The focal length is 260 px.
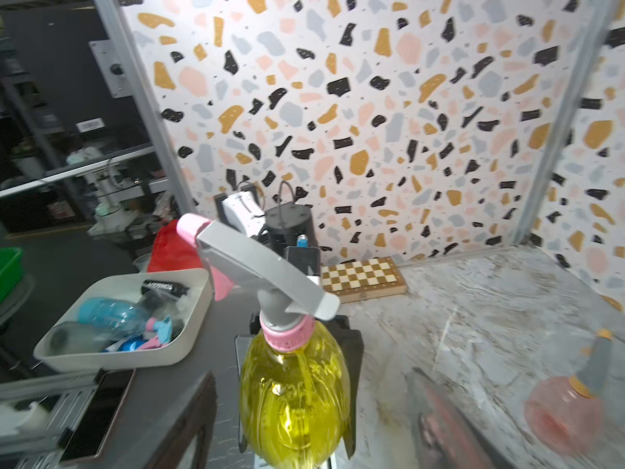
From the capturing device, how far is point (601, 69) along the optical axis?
60.6cm

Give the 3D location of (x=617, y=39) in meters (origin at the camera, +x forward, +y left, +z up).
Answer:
(0.569, -0.661, 0.394)

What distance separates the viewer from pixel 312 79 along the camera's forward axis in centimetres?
61.7

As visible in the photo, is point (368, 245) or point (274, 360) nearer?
point (274, 360)

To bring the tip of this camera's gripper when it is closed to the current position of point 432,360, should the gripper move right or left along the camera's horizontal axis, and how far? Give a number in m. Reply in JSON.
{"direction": "right", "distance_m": 0.260}

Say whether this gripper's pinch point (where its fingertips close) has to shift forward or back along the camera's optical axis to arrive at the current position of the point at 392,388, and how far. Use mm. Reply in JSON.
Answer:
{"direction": "forward", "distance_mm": 439}

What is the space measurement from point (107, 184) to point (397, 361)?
84.2 centimetres

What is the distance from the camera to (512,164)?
760mm

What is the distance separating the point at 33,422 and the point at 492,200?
1261 mm

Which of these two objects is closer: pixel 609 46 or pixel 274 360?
pixel 274 360

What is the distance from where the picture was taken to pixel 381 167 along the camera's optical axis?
738 mm

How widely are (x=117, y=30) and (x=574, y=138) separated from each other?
108.5 cm

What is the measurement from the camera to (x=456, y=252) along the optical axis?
908 millimetres

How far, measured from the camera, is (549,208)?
2.559ft

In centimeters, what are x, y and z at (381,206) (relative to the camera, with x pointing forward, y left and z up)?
(79.6, -21.0, 7.9)

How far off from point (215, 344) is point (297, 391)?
0.566m

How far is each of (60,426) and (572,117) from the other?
1.358 meters

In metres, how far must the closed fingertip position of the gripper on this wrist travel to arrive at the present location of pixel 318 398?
0.089

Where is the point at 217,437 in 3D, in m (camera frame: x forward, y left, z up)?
(0.495, 0.179, -0.355)

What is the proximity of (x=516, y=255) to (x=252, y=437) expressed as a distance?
91.4 centimetres

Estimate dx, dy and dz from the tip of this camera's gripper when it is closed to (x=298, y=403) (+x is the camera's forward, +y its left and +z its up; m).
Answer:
(0.070, 0.009, -0.049)

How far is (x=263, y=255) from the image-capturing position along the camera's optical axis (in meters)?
0.129

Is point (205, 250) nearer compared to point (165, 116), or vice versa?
point (205, 250)

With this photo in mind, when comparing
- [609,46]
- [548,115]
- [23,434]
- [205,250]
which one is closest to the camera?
[205,250]

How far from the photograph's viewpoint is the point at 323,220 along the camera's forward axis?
2.625 feet

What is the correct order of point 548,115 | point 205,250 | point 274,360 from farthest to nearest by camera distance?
1. point 548,115
2. point 274,360
3. point 205,250

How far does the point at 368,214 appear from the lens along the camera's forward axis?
2.643ft
